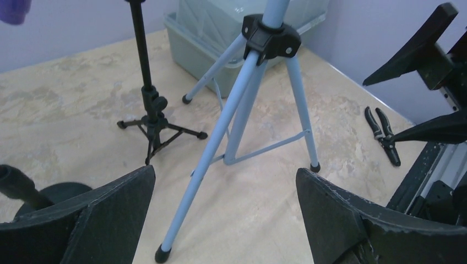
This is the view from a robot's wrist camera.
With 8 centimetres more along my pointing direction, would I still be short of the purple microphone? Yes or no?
Yes

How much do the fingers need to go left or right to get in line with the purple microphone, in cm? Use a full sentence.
Lining my fingers up with the purple microphone takes a sideways move of 23.9 centimetres left.

